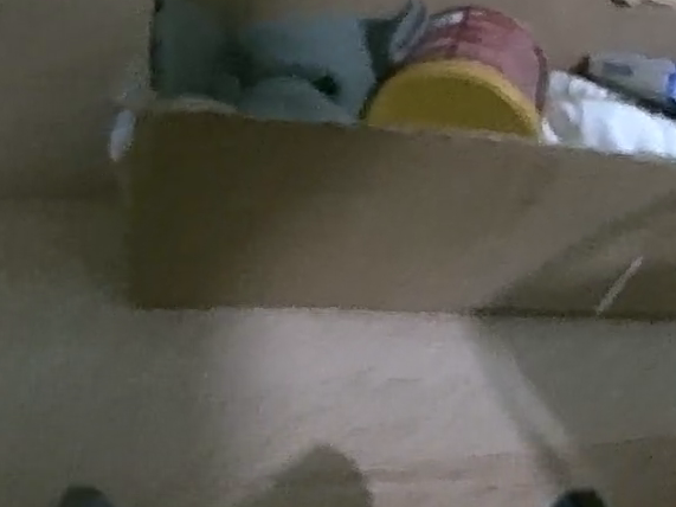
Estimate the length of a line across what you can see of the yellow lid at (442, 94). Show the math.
Actual span ≈ 4.6 cm
Edge pixels: (379, 89), (533, 102)
Span in the image = √((533 − 379)² + (102 − 89)²) = 155 px
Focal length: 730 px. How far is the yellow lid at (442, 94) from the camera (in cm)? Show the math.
Depth = focal length × actual span ÷ span in the image = 730 × 4.6 ÷ 155 = 21.7 cm
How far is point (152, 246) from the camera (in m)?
0.176
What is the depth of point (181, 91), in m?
0.215
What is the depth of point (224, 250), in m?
0.180
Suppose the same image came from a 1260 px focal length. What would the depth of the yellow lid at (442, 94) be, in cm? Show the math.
Depth = focal length × actual span ÷ span in the image = 1260 × 4.6 ÷ 155 = 37.4 cm
